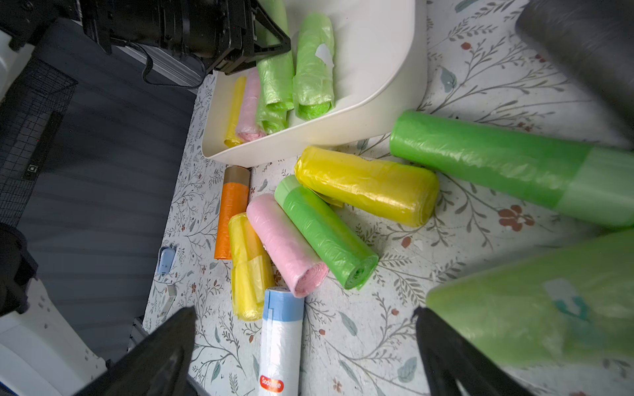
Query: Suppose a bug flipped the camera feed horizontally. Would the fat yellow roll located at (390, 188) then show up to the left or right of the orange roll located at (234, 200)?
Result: left
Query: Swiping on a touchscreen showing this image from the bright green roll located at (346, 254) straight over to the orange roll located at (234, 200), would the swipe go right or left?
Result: left
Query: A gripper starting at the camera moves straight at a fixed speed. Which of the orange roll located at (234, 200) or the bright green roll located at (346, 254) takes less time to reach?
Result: the bright green roll
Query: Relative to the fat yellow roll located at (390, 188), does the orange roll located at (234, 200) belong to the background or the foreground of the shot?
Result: the background
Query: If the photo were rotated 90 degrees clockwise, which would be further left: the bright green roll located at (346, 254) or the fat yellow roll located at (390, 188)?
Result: the bright green roll
